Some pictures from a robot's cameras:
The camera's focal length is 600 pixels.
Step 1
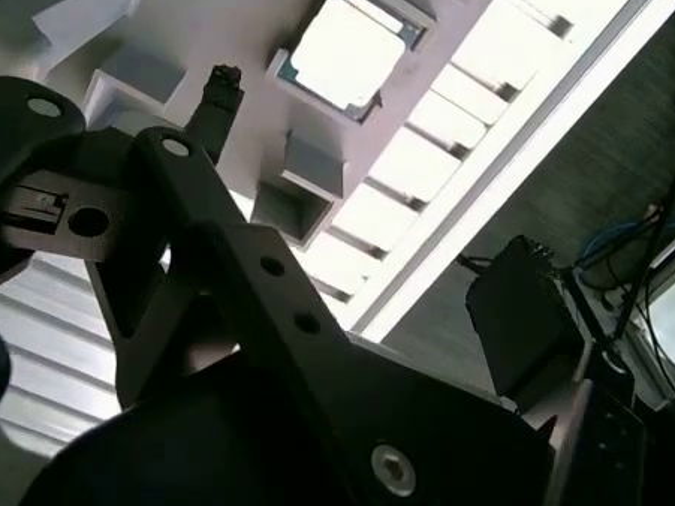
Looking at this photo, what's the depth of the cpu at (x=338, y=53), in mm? 269 millimetres
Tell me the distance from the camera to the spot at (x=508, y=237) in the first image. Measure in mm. 1374 millimetres
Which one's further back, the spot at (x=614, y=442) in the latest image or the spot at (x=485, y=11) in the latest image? the spot at (x=485, y=11) in the latest image
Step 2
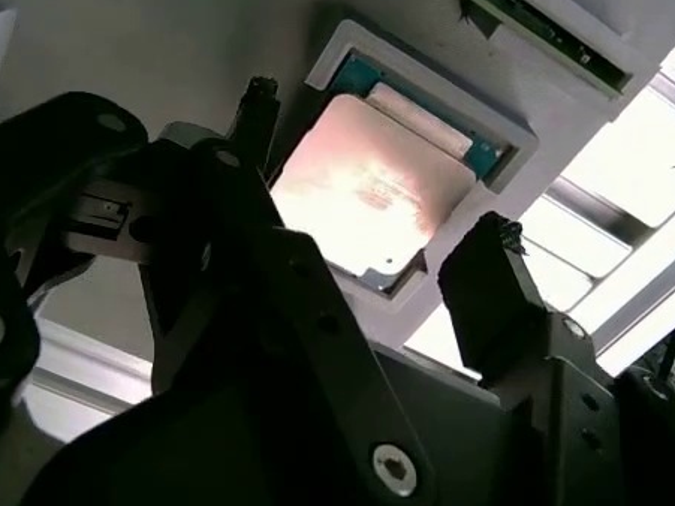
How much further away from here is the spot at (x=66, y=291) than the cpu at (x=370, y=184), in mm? 40 millimetres
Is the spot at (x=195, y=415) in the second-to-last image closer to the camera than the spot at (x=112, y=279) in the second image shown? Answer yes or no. yes
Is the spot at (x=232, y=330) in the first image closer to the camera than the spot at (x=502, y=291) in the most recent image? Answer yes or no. yes
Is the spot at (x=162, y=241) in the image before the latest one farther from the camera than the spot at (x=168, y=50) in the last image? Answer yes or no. no
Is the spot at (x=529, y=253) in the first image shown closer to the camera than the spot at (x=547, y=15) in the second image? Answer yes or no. no
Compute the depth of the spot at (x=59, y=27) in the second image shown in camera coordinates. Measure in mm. 140 millimetres
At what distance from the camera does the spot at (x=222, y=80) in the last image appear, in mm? 147 millimetres
